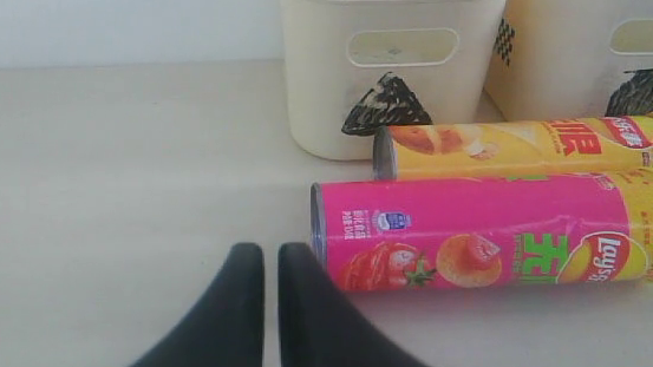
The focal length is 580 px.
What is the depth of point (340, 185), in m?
0.356
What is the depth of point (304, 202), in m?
0.459
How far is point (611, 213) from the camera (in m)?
0.335
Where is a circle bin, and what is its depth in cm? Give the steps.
Location: (391, 8)
Endpoints: (285, 47), (496, 31)
Span in pixels = √((496 − 285)² + (47 − 31)²) = 212 px
True span ≈ 15.9 cm
Distance from the camera = focal length × true span / span in pixels = 580 × 15.9 / 212 = 43.5 cm
